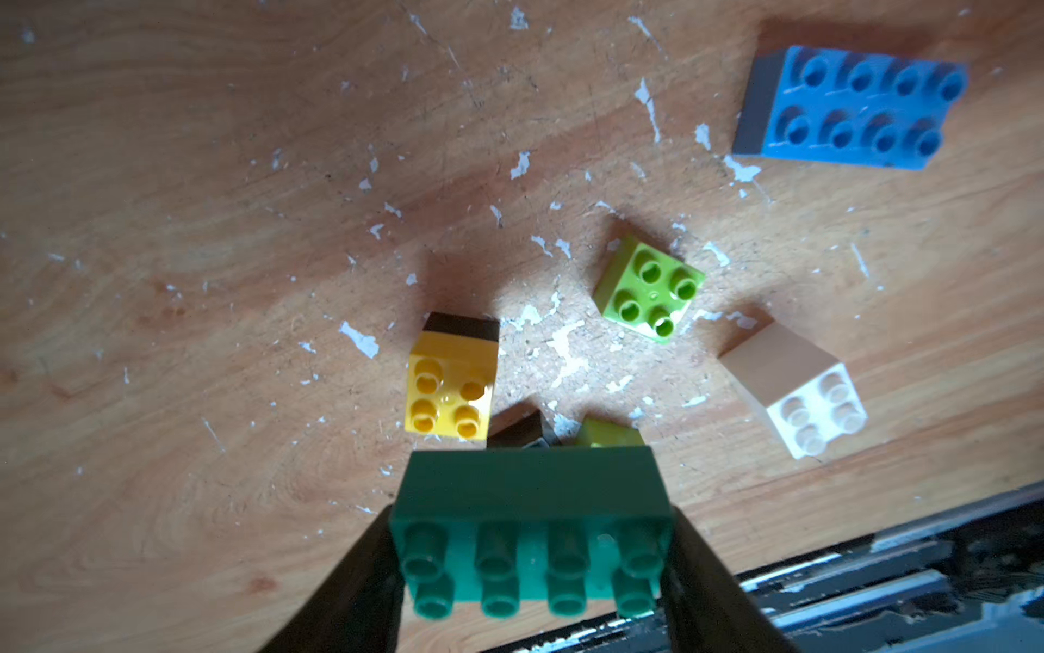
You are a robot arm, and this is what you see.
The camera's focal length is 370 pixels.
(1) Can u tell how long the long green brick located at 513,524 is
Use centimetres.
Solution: Maybe 6.0 centimeters.
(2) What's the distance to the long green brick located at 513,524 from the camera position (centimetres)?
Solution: Somewhere near 7.8 centimeters.
